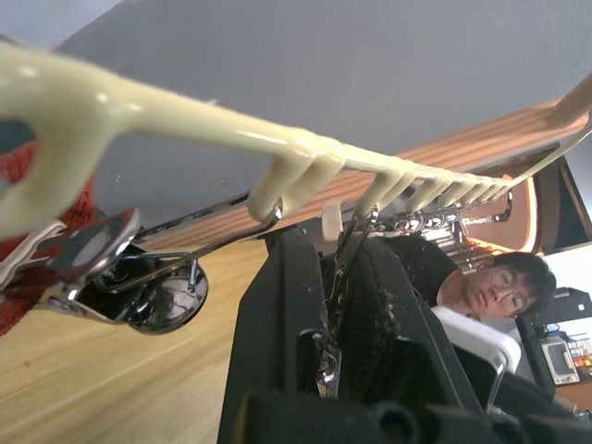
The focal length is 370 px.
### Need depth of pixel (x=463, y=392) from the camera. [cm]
~6 cm

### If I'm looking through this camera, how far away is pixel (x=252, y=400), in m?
~0.05 m

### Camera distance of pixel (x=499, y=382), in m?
~0.14 m

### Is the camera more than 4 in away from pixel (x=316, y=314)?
No

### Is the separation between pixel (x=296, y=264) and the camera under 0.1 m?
Yes

